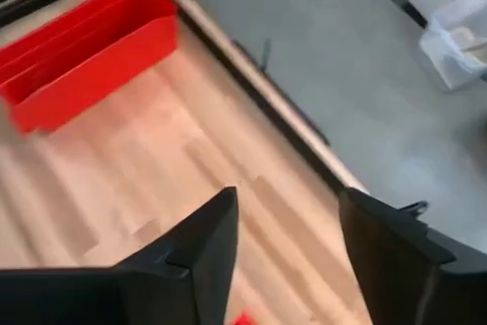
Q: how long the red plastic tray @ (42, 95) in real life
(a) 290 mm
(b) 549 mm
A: a
